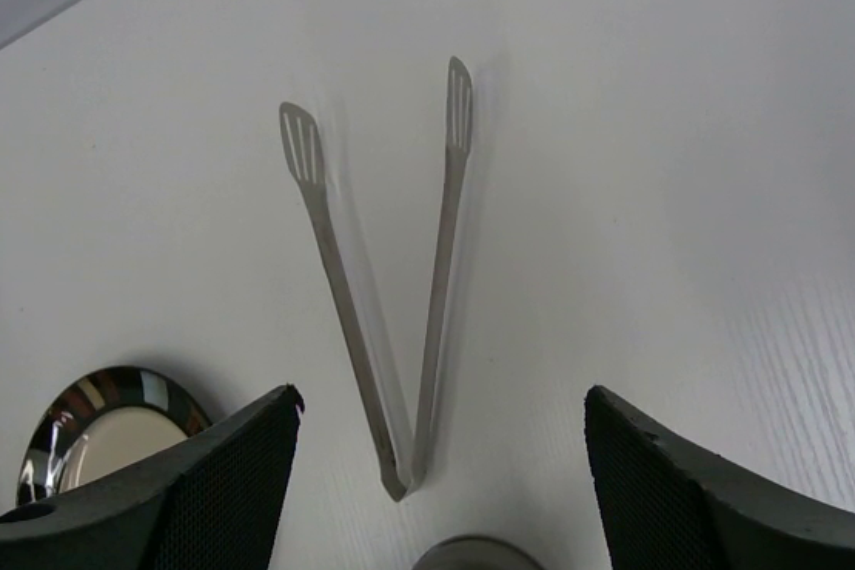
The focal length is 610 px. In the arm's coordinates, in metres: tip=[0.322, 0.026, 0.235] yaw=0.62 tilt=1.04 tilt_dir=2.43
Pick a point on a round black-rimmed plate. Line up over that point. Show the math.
Round black-rimmed plate: pixel (122, 413)
Where the gripper would land: (582, 389)
Error right in the picture ≈ -0.352 m
Error up in the picture ≈ -0.021 m
Picture right, in the arm's axes = (cos(yaw), sin(yaw)) = (cos(0.62), sin(0.62)) = (0.814, 0.581)
Picture up, in the arm's axes = (-sin(yaw), cos(yaw)) = (-0.581, 0.814)
Move = error right × picture right + error up × picture up = -0.352 × (0.814, 0.581) + (-0.021) × (-0.581, 0.814) = (-0.274, -0.222) m
Goal = tip + move = (0.322, 0.026) + (-0.274, -0.222) = (0.048, -0.196) m
Length of the move = √((-0.274)² + (-0.222)²) = 0.353 m
Lined up before moving (within 0.02 m)? 0.353 ≥ 0.02, so no
